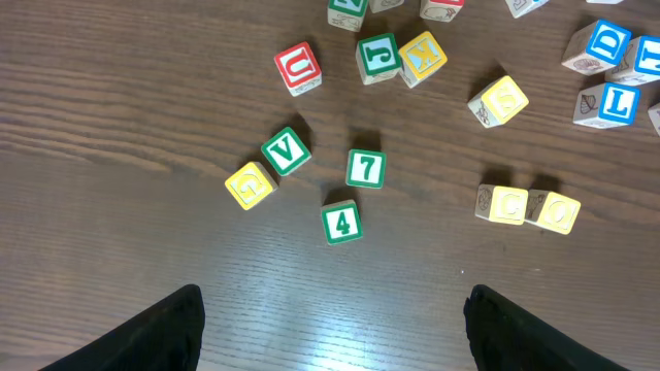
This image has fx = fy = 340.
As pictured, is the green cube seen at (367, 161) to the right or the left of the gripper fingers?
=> right
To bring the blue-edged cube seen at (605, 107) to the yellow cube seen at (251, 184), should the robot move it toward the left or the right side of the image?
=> left
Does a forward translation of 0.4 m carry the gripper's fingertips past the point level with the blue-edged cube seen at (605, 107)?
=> yes
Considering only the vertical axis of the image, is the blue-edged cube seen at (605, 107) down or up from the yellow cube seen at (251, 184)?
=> up
